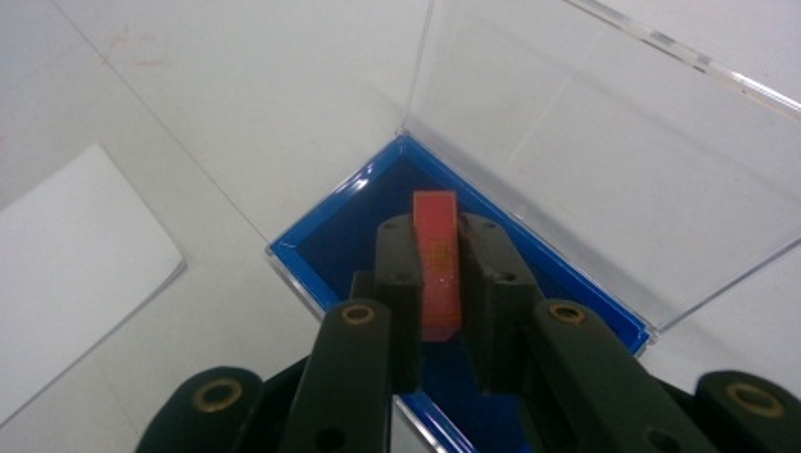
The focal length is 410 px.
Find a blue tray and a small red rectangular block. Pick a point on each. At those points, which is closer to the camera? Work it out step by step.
Blue tray: pixel (323, 250), depth ~ 17.7 cm
Small red rectangular block: pixel (435, 214), depth ~ 10.5 cm
Depths: 10.5 < 17.7
Closer: small red rectangular block
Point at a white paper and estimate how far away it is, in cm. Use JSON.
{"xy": [89, 255], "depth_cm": 20.6}
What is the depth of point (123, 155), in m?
0.232
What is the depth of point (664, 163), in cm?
19.2
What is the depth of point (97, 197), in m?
0.221
